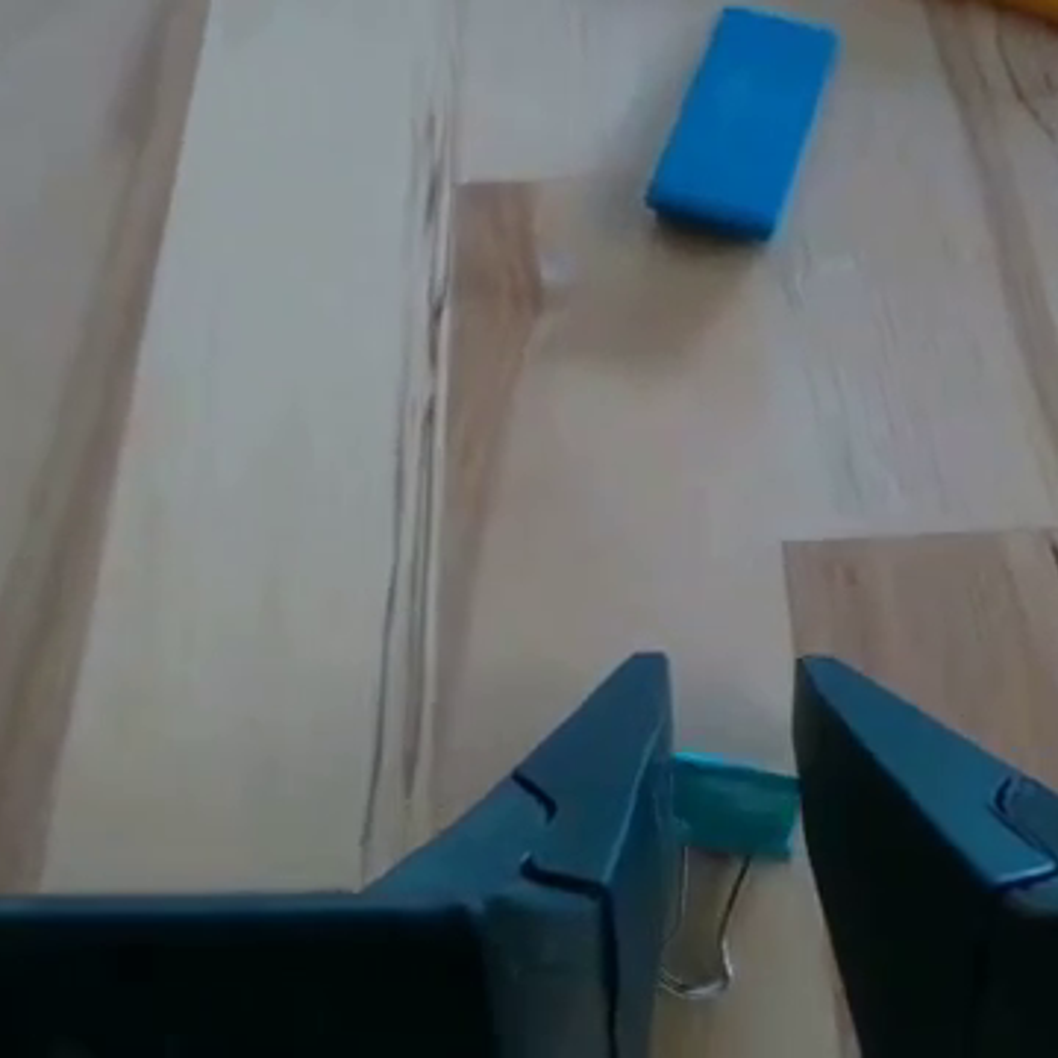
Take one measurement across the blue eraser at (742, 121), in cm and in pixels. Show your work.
Actual size ~ 1.9 cm
Edge pixels: (687, 99), (804, 146)
Apparent size = sqrt((804 - 687)**2 + (146 - 99)**2) = 126 px
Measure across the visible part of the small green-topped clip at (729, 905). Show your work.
Actual size ~ 2.3 cm
Edge pixels: (725, 988), (737, 762)
Apparent size = sqrt((737 - 725)**2 + (988 - 762)**2) = 226 px
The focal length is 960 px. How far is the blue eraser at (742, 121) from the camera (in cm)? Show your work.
Depth = focal length * actual size / apparent size = 960 * 1.9 / 126 = 14.5 cm
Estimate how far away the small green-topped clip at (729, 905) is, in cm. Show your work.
Depth = focal length * actual size / apparent size = 960 * 2.3 / 226 = 9.8 cm
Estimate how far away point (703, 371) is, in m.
0.128
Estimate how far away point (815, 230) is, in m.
0.139
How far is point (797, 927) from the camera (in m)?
0.099
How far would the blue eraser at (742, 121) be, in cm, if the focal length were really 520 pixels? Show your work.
Depth = focal length * actual size / apparent size = 520 * 1.9 / 126 = 7.8 cm
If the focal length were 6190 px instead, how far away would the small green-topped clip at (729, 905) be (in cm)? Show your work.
Depth = focal length * actual size / apparent size = 6190 * 2.3 / 226 = 63.0 cm
